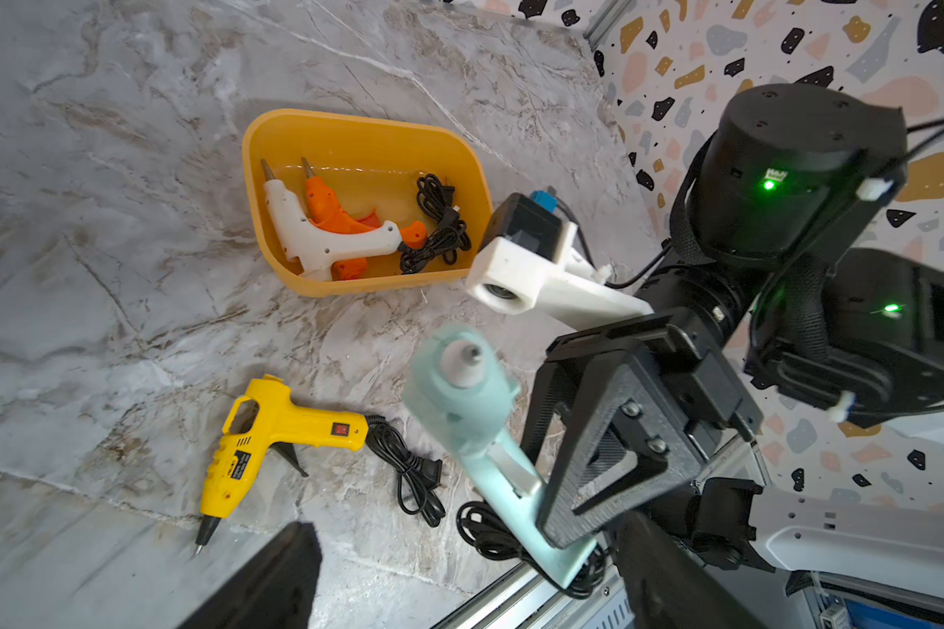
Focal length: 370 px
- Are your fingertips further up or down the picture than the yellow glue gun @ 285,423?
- The fingertips are further down in the picture.
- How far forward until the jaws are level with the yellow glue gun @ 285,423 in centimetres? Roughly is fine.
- 19 cm.
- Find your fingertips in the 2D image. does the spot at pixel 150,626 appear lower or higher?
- The spot at pixel 150,626 is lower in the 2D image.
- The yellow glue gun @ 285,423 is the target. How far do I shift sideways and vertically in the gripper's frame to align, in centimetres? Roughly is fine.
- Go 16 cm left and 12 cm down.
